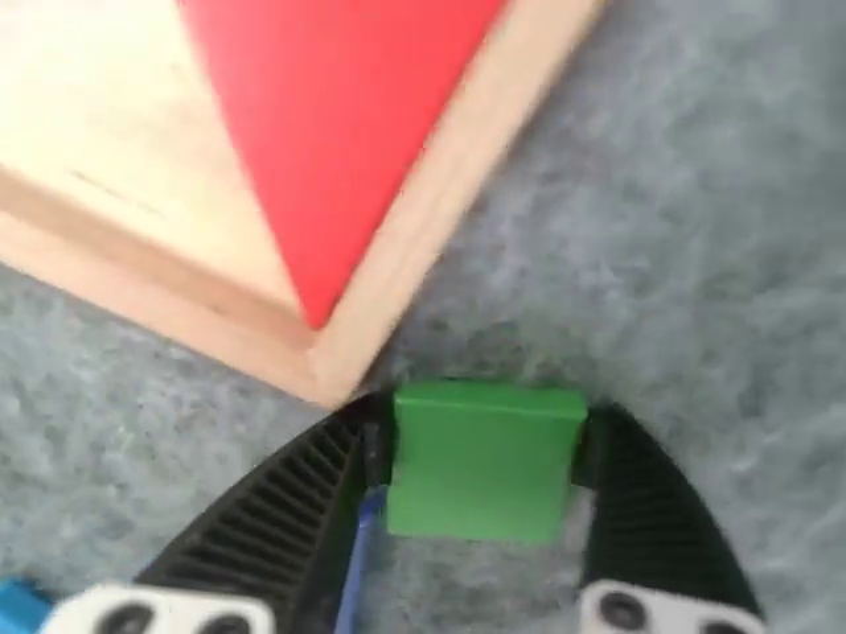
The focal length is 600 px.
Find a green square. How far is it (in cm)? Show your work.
Location: (485, 449)
Opposite edges: (396, 455), (569, 469)
Size in pixels = √((569 - 396)² + (469 - 455)²) = 174 px
True size ≈ 3.3 cm
Distance from the camera = focal length · true size / size in pixels = 600 · 3.3 / 174 = 11.4 cm
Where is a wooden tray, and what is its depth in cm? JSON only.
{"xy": [130, 210], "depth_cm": 10.1}
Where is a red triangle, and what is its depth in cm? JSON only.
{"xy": [333, 89], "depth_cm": 8.2}
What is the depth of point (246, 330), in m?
0.10
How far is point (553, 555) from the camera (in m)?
0.14
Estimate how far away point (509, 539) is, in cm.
12.7
